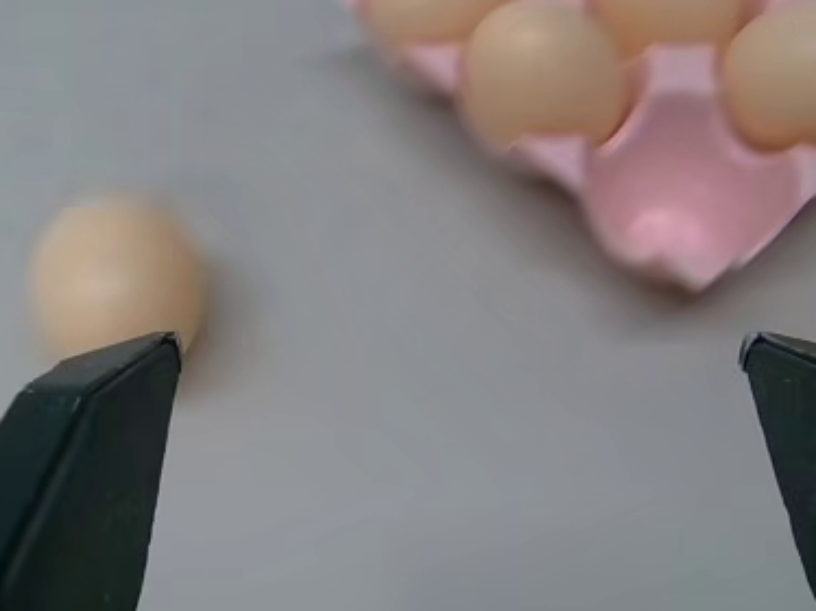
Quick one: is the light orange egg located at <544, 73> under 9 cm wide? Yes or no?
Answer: Yes.
